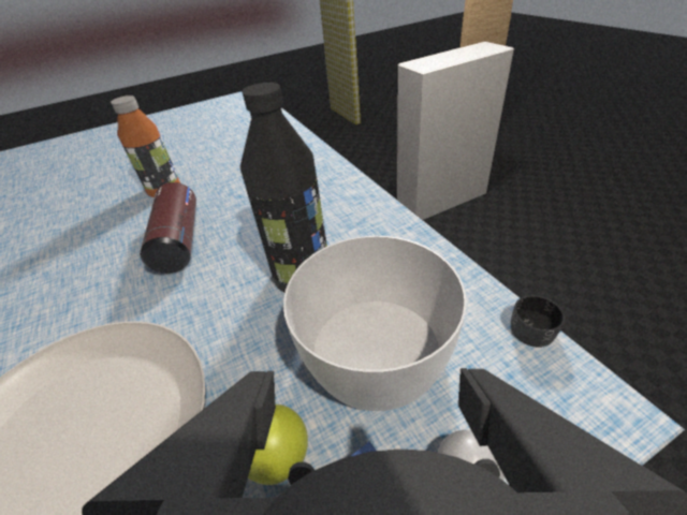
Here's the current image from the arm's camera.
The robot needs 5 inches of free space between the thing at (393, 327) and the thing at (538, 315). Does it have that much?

Nope

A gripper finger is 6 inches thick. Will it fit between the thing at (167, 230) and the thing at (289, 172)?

Nope

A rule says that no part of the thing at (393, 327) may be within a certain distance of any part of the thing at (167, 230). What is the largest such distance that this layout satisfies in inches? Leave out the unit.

7

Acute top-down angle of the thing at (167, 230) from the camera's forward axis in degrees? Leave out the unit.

9

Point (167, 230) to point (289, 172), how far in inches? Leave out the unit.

8

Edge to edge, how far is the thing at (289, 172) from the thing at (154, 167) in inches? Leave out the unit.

10

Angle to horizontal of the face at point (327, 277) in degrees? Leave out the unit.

83

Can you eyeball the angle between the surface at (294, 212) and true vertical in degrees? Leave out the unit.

0

